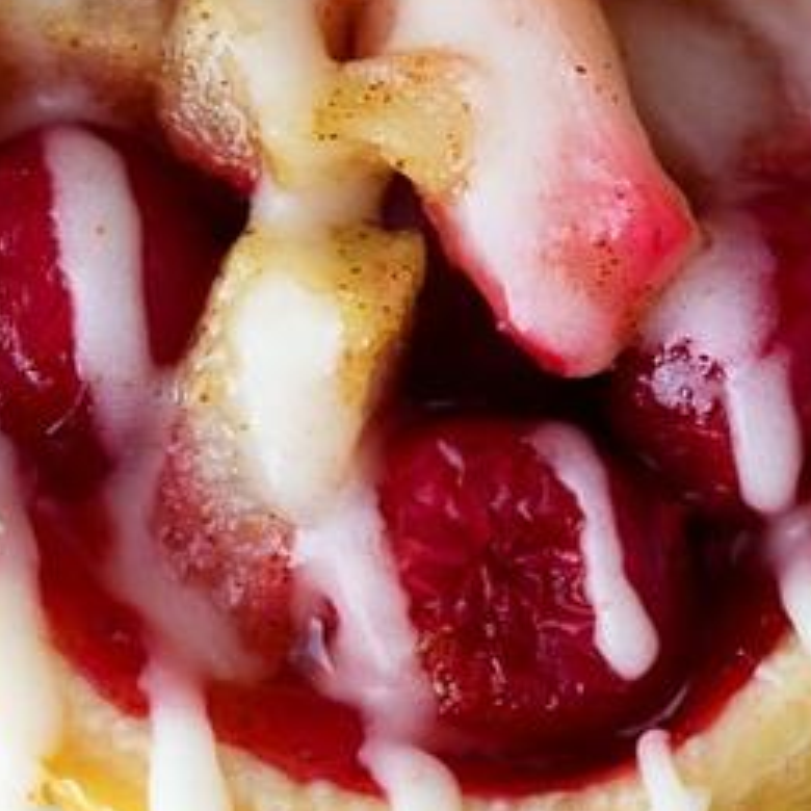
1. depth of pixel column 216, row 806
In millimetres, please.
Close to 251 millimeters.
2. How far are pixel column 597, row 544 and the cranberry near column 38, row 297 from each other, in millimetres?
approx 28 millimeters
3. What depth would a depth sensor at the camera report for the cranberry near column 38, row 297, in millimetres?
Estimated at 252 millimeters.
